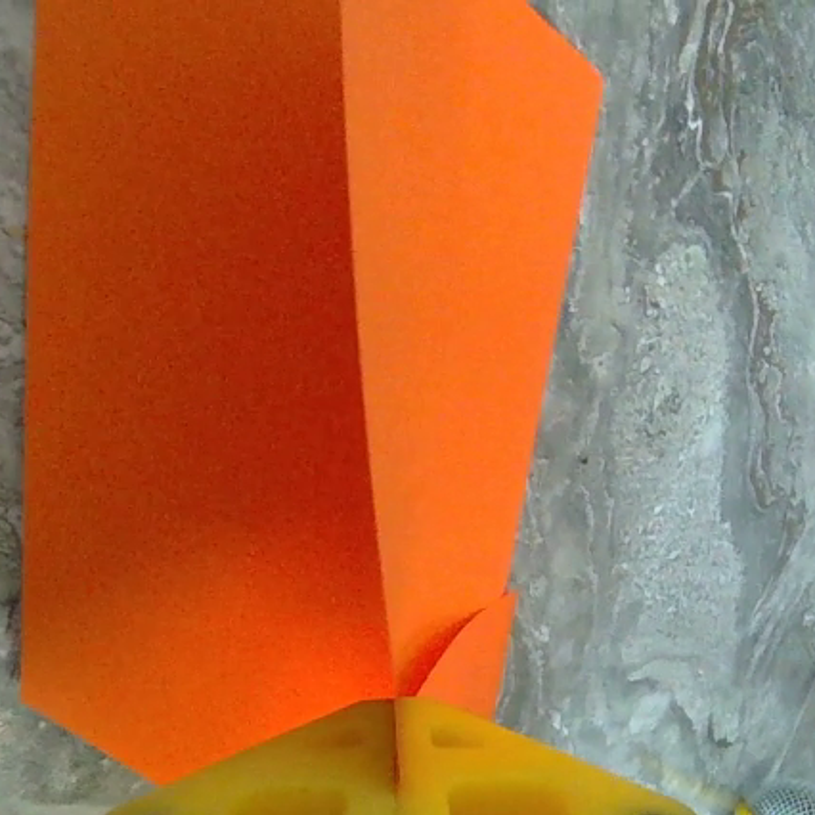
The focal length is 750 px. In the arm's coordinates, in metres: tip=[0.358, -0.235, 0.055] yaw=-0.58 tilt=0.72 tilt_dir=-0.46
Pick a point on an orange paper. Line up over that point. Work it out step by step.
Orange paper: at (201, 383)
Spot straight below the gripper: (312, 677)
Gap right in the picture ≈ -0.009 m
Gap up in the picture ≈ 0.042 m
Picture right, in the arm's axes = (cos(yaw), sin(yaw)) = (cos(-0.58), sin(-0.58)) = (0.836, -0.548)
Picture up, in the arm's axes = (-sin(yaw), cos(yaw)) = (0.548, 0.836)
Move = gap right · picture right + gap up · picture up = -0.009 · (0.836, -0.548) + 0.042 · (0.548, 0.836) = (0.015, 0.040) m
Goal = tip + move = (0.358, -0.235) + (0.015, 0.040) = (0.373, -0.195) m
Distance to move = √(0.015² + 0.040²) = 0.043 m
Lined up before moving (within 0.02 m)? 0.043 ≥ 0.02, so no
